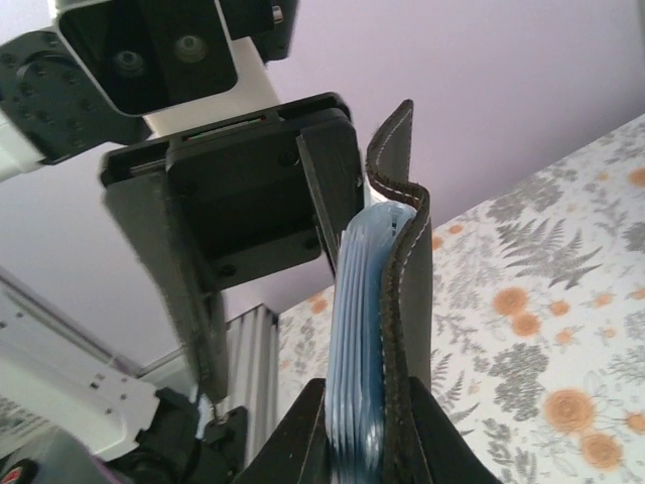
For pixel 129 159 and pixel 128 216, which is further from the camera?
pixel 129 159

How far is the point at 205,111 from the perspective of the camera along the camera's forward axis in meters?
0.174

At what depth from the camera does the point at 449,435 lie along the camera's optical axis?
0.062 m

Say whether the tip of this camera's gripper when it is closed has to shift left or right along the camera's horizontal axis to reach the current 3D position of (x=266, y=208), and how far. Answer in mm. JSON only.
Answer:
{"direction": "left", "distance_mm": 33}

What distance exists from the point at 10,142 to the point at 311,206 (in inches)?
6.89

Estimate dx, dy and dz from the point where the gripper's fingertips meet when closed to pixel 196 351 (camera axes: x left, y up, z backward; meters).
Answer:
(0.046, 0.004, -0.030)

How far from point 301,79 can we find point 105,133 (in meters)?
0.395

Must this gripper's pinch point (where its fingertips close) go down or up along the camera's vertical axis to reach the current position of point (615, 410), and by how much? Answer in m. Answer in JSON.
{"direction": "down", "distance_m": 0.108}

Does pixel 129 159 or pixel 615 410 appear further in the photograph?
pixel 615 410

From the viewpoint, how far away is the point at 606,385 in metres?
0.358

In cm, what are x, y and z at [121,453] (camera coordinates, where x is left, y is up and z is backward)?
(19.2, -20.4, -43.1)

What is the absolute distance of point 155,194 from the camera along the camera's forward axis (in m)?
0.149

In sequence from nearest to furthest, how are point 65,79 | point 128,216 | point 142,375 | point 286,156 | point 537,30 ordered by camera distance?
point 128,216 → point 286,156 → point 65,79 → point 537,30 → point 142,375

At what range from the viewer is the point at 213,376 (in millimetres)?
125

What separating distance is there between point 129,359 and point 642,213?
85.3 centimetres

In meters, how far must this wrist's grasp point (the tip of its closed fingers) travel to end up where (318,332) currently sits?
0.558

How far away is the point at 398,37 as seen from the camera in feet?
1.837

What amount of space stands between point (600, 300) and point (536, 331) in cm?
7.1

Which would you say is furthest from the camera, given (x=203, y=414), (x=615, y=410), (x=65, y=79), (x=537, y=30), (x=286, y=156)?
(x=203, y=414)

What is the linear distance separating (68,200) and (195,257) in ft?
1.988

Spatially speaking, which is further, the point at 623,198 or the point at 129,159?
the point at 623,198

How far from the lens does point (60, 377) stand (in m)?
0.399

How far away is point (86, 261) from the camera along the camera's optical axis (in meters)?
0.722

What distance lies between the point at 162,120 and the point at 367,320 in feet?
0.427

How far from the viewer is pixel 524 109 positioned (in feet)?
2.018

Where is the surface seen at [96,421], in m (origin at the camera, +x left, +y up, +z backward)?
(0.207, -0.166, -0.414)

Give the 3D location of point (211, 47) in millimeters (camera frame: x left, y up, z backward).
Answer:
(34, 60, -137)
